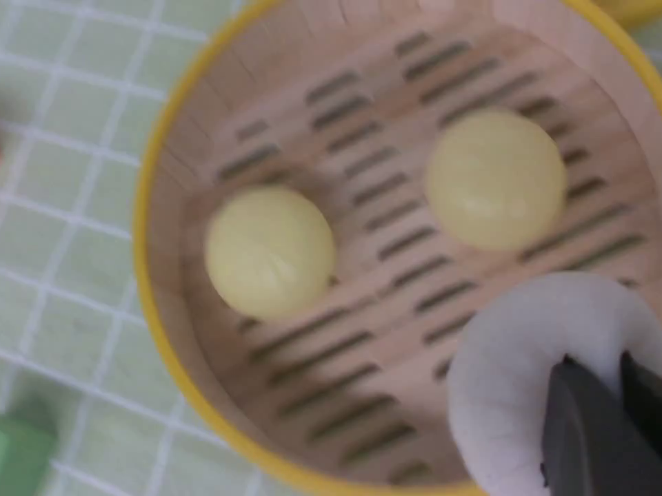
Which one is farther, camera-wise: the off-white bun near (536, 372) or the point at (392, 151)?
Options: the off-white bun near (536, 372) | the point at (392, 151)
the point at (392, 151)
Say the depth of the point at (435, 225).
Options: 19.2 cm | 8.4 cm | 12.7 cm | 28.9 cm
28.9 cm
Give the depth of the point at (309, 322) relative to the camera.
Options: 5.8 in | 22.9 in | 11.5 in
11.5 in
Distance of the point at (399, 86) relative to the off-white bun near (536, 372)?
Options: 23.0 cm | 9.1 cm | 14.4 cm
23.0 cm
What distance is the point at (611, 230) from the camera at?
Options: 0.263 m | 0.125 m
0.263 m
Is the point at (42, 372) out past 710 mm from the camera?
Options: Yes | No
No
